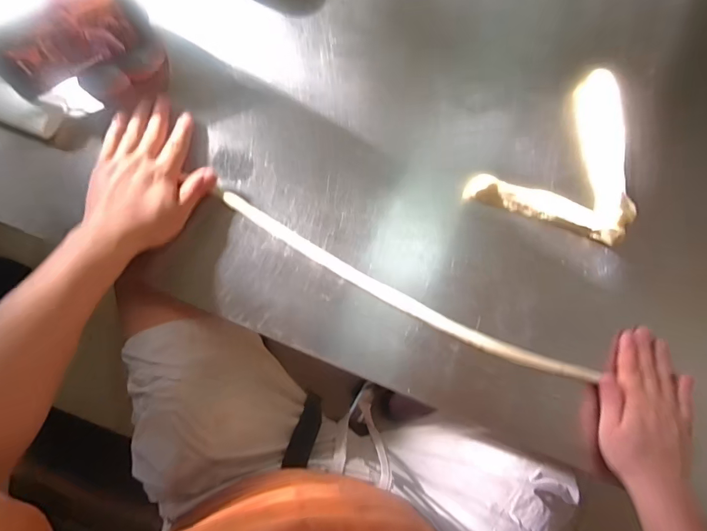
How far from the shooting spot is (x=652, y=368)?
516 millimetres

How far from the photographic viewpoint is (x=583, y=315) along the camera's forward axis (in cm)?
55.4

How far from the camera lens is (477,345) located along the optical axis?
503 millimetres

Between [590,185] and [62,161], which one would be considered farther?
[590,185]

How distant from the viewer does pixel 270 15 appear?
0.55 meters

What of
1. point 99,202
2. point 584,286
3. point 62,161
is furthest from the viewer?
point 584,286

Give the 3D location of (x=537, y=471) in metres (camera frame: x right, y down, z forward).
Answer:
(0.261, 0.291, 0.586)

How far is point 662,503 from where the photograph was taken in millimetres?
443

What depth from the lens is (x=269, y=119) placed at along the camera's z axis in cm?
53.0

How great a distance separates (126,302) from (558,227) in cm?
59.3

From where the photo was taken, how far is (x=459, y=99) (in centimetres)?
57.0

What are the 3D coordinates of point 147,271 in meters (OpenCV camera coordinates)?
(-0.269, 0.008, 0.541)

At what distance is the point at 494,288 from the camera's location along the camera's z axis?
53.2 centimetres

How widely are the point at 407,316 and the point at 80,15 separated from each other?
0.50 meters

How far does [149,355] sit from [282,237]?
24.0 cm

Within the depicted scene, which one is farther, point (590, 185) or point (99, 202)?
point (590, 185)

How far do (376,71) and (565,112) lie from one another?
0.28 meters

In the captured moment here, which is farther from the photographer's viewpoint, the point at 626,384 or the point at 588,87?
the point at 588,87

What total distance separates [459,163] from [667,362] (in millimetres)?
365

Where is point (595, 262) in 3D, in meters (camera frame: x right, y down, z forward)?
(0.321, -0.004, 0.549)

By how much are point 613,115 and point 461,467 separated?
532 millimetres

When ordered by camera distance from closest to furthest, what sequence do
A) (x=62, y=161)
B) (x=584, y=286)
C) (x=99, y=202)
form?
(x=99, y=202) < (x=62, y=161) < (x=584, y=286)

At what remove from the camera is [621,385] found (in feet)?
1.67
